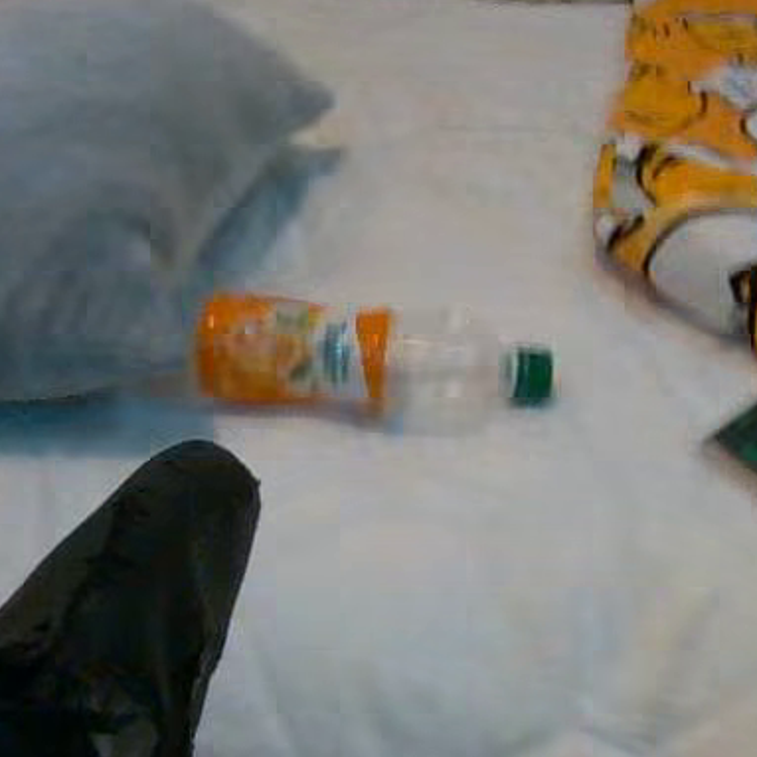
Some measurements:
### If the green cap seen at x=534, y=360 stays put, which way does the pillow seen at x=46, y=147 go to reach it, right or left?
right

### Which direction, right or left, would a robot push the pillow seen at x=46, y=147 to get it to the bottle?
right

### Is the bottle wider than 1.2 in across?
yes

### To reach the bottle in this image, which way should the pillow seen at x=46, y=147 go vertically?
down

